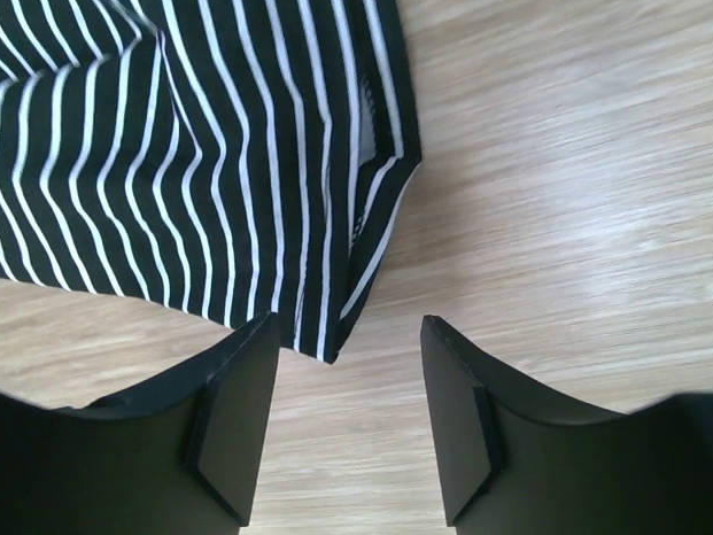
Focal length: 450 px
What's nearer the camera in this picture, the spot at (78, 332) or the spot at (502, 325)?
The spot at (502, 325)
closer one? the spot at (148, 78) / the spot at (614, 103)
The spot at (614, 103)
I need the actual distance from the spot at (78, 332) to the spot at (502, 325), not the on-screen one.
19.1 cm
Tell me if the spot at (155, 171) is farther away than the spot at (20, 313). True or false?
False
